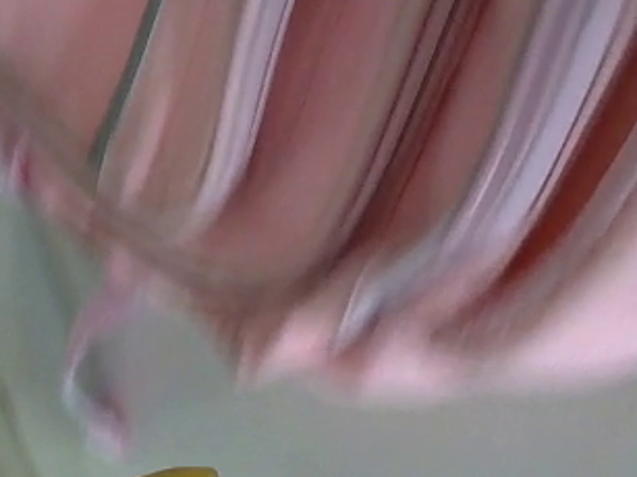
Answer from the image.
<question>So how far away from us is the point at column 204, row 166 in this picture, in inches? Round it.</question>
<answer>Around 8 in.</answer>
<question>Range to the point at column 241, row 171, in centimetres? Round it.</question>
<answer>Around 19 cm.</answer>
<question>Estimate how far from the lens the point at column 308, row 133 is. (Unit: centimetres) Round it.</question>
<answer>Around 18 cm.</answer>
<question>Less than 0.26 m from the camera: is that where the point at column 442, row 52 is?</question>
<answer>Yes.</answer>
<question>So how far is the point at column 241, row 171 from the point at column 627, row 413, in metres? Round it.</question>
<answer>Around 0.11 m.</answer>
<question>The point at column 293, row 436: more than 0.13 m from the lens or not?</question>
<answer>Yes.</answer>
